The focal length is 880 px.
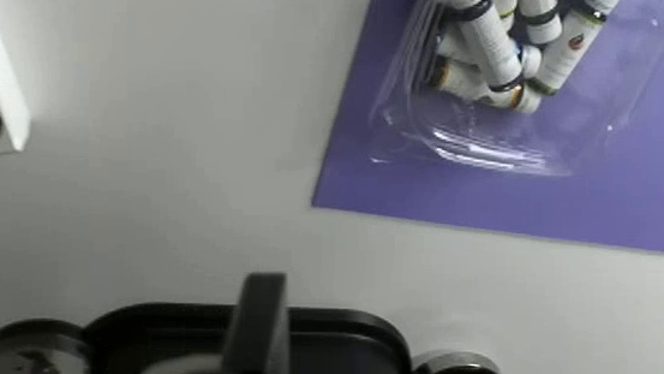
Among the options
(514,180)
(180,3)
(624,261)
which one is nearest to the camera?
(180,3)

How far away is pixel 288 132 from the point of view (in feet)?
2.00

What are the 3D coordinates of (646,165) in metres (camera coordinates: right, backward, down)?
(0.240, -0.664, -0.016)

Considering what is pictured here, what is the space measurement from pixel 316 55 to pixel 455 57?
0.297 ft

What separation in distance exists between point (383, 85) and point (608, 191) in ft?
0.68

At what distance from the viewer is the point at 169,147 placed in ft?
1.97

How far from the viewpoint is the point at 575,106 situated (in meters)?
0.62

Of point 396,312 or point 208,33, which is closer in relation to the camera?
point 208,33

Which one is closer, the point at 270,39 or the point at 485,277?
the point at 270,39

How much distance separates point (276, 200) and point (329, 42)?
12.9 cm

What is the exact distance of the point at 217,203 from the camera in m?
0.63

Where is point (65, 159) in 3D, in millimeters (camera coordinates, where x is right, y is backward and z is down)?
(-177, -593, -18)

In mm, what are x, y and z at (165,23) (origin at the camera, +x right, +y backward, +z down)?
(-102, -549, -100)

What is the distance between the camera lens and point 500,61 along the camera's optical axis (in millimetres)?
543

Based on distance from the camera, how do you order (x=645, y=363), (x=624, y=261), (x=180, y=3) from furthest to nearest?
1. (x=645, y=363)
2. (x=624, y=261)
3. (x=180, y=3)

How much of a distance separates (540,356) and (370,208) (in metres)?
0.24

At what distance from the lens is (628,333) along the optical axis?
30.55 inches

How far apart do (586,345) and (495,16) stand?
373 mm

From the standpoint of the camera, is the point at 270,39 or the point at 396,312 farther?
the point at 396,312

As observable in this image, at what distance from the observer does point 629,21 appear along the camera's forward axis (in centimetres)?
58.8

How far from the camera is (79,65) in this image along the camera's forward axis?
55.6 centimetres

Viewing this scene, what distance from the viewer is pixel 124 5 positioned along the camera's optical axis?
1.765 ft

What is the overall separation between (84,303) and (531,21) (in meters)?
0.38
